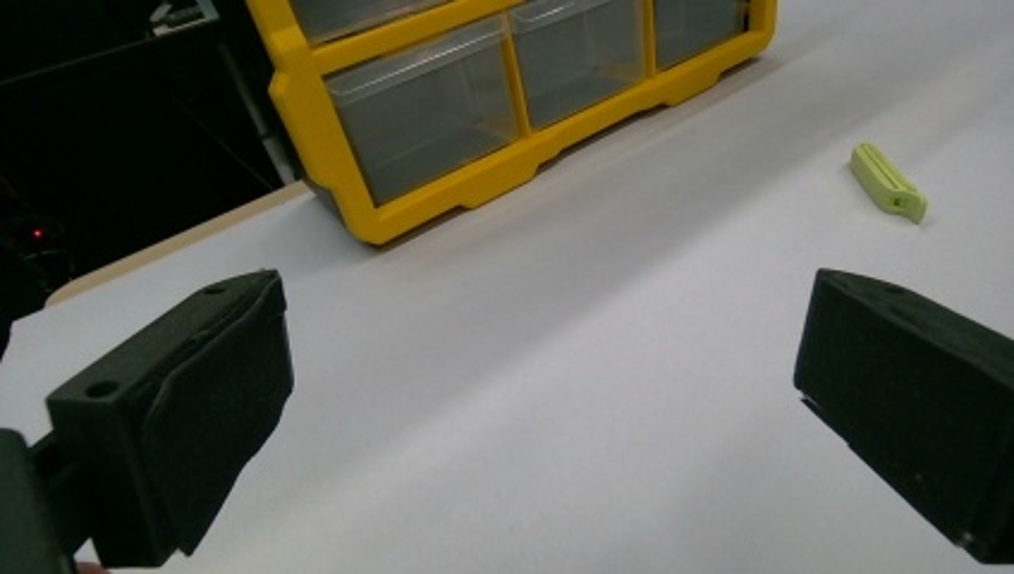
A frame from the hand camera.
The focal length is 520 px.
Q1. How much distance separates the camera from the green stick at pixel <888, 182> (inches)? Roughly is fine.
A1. 10 inches

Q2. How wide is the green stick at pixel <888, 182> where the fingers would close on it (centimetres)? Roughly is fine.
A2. 2 centimetres

